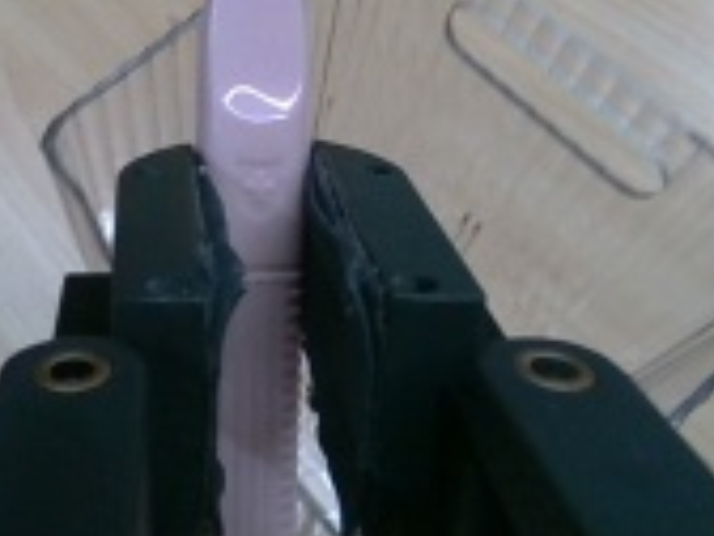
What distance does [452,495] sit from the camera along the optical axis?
0.268 ft

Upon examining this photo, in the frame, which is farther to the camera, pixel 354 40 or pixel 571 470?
pixel 354 40

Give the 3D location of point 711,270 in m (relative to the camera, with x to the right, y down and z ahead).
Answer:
(0.064, 0.000, 0.189)

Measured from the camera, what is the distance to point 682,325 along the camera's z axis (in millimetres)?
204

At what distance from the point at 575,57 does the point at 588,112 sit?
0.012 m

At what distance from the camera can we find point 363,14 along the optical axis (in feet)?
0.693

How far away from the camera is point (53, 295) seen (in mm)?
263

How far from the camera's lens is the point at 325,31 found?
21.7 centimetres

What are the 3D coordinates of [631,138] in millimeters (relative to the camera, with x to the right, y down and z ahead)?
(50, -25, 184)

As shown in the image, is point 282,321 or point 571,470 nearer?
point 571,470

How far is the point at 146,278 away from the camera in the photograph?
0.248 ft

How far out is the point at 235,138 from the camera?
91 mm

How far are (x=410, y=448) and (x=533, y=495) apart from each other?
0.67 inches

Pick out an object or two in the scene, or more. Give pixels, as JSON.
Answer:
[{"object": "clear plastic cup", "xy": [529, 151]}]

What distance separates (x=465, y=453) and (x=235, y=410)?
0.096 feet

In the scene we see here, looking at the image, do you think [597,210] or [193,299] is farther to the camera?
[597,210]

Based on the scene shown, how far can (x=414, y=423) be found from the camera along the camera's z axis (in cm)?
8.1
